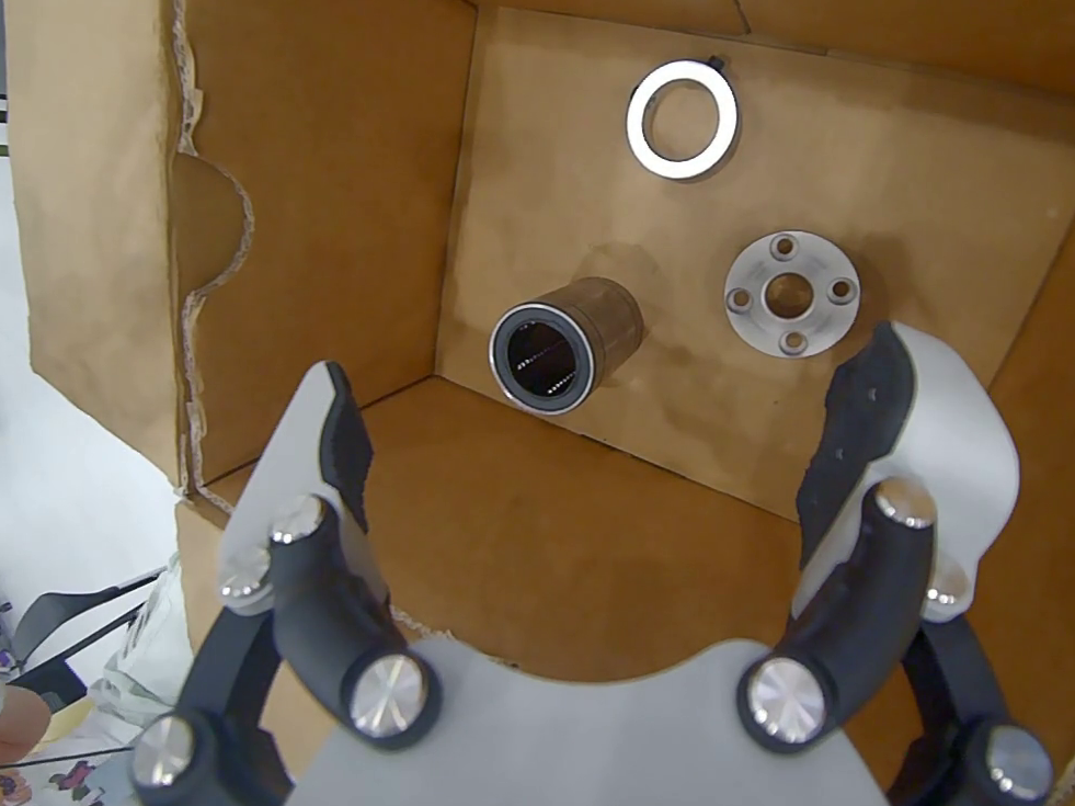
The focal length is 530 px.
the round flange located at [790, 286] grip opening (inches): 2
